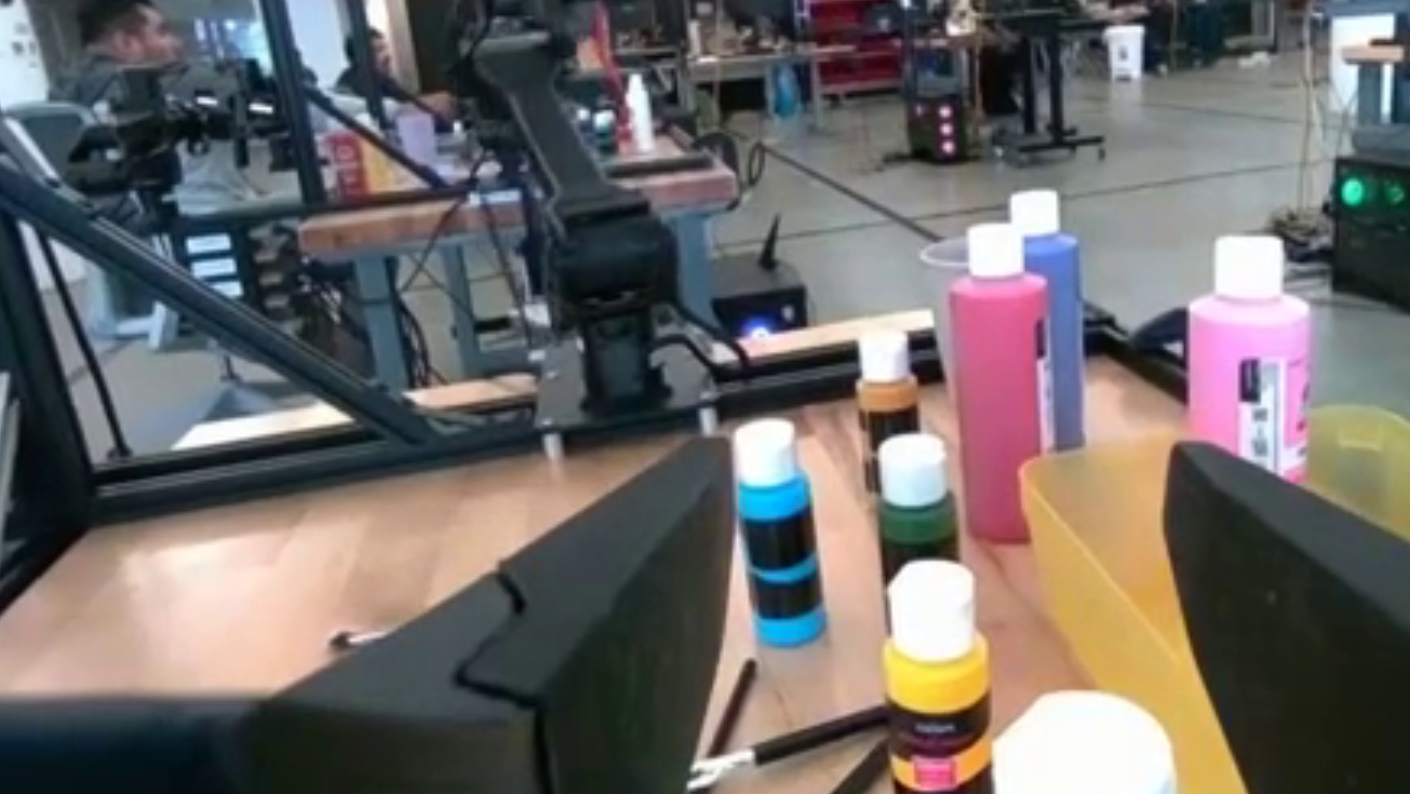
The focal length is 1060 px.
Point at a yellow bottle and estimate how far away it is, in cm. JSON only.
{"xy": [938, 656], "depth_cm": 32.6}
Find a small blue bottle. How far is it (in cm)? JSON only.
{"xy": [779, 529], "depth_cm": 46.2}
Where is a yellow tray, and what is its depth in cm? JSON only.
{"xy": [1392, 471], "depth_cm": 49.6}
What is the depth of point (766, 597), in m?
0.472
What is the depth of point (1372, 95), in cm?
371.0
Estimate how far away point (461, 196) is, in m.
1.958
